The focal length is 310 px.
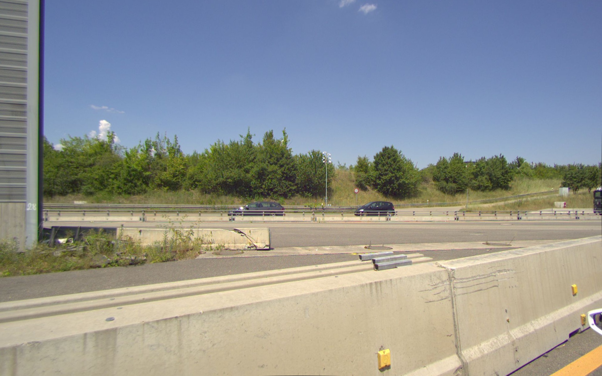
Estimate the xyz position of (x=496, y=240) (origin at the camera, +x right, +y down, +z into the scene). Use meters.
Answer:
(6.23, 1.54, 9.95)

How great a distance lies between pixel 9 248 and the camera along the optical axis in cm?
601

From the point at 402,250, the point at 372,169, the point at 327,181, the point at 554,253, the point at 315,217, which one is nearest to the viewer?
the point at 554,253

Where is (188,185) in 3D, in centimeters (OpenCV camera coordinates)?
(-1663, -69, 4476)

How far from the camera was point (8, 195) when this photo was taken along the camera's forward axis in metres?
6.34

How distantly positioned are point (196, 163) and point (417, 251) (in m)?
41.8

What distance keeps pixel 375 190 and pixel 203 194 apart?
103 feet

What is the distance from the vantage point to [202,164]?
1794 inches

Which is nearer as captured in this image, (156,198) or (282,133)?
(156,198)

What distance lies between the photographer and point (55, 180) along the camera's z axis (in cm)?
4086

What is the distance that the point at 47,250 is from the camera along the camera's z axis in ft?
18.7

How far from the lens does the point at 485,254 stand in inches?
293

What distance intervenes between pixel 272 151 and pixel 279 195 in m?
6.59

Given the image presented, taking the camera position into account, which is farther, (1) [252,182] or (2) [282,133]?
(2) [282,133]

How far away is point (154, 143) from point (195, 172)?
865 cm

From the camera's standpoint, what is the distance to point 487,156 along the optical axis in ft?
225

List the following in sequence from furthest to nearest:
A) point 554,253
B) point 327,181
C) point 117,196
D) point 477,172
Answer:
point 477,172
point 327,181
point 117,196
point 554,253

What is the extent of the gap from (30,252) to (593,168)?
7446 cm

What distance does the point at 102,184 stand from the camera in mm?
41874

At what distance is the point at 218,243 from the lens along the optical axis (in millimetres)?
7918

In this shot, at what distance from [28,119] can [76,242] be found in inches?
103

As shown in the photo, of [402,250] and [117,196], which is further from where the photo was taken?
[117,196]

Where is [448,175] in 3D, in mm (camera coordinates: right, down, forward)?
(30570, -3000, 65037)
